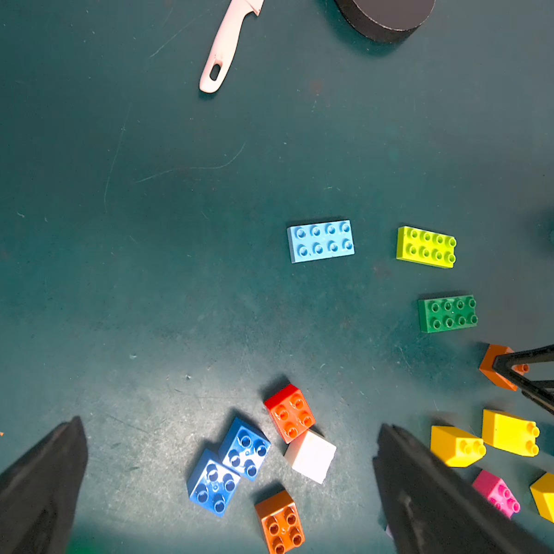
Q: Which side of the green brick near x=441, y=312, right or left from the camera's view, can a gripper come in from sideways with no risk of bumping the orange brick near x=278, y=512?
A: Right
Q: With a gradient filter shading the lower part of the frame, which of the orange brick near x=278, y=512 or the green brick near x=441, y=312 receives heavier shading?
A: The orange brick
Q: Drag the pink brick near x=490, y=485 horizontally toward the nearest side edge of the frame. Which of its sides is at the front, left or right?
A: Right
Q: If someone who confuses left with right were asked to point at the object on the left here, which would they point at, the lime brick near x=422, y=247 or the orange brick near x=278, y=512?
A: The lime brick
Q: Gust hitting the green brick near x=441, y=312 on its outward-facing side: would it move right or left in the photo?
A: Left
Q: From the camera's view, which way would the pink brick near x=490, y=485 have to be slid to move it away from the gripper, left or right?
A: Right
